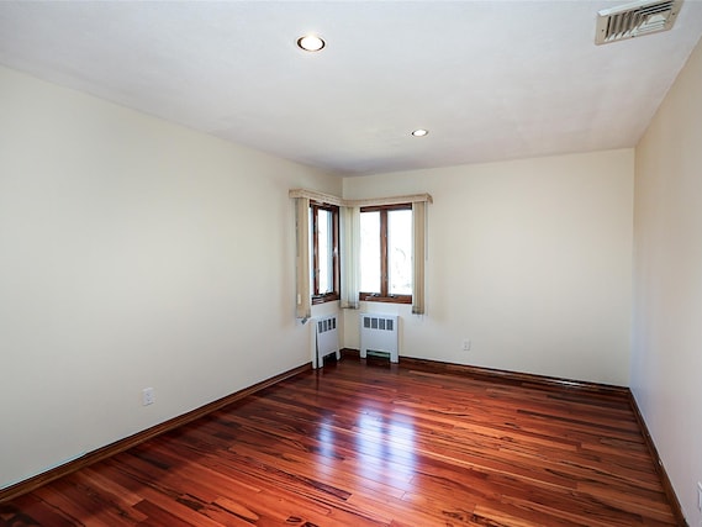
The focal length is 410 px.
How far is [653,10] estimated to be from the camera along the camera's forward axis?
1.77m

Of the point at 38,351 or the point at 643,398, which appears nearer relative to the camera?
the point at 38,351

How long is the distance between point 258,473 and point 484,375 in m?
3.03

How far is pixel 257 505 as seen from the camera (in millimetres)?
2315

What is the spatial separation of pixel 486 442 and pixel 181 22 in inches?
129

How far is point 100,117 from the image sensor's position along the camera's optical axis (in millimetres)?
2703

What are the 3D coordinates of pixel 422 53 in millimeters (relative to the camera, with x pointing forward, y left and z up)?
(2125, -363, 1073)

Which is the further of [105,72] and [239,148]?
[239,148]

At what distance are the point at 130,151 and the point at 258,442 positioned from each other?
234 centimetres

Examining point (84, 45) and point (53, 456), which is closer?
point (84, 45)

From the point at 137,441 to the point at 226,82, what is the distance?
2.60 meters

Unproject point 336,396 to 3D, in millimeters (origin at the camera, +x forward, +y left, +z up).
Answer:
(4071, 151, -1318)

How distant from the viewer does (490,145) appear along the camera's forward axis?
155 inches

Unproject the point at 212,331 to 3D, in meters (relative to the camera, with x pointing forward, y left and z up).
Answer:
(3.66, 1.25, -0.61)

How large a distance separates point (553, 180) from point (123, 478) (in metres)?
4.60

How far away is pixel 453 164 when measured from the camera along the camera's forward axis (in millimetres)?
4831

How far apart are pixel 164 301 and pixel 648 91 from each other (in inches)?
144

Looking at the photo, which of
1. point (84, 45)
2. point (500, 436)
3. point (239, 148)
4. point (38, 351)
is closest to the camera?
point (84, 45)

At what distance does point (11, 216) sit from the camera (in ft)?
7.48

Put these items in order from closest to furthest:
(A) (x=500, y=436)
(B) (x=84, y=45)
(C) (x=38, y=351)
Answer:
(B) (x=84, y=45) → (C) (x=38, y=351) → (A) (x=500, y=436)

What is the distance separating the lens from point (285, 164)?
14.9 ft

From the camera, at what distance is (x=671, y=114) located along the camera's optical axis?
2.61 meters

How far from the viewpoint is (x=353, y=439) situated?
123 inches
